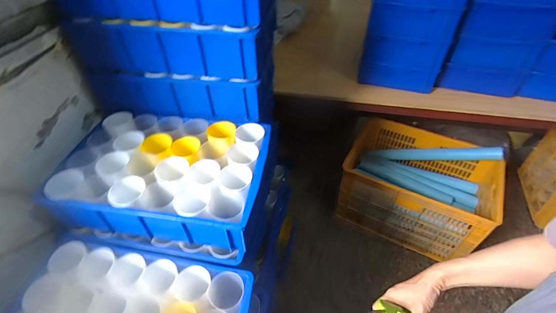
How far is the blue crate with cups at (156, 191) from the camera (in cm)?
63.3
